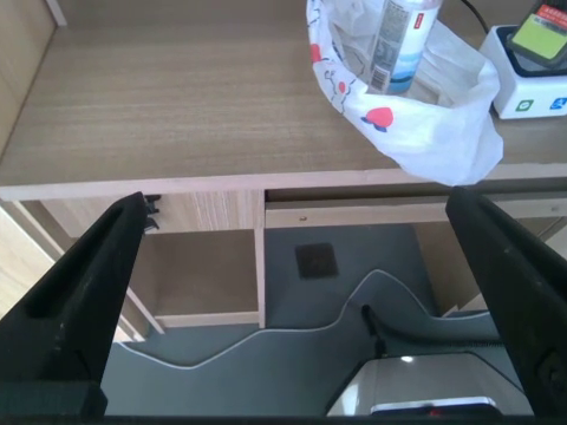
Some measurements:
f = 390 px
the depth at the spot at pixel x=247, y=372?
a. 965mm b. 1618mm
a
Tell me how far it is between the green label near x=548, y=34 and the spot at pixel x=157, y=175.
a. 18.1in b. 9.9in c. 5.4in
a
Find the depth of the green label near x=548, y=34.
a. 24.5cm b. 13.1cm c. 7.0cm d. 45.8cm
d
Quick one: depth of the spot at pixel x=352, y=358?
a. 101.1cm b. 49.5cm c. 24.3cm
a
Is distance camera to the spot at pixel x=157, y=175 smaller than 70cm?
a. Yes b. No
a
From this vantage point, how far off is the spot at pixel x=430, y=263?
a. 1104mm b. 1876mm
a
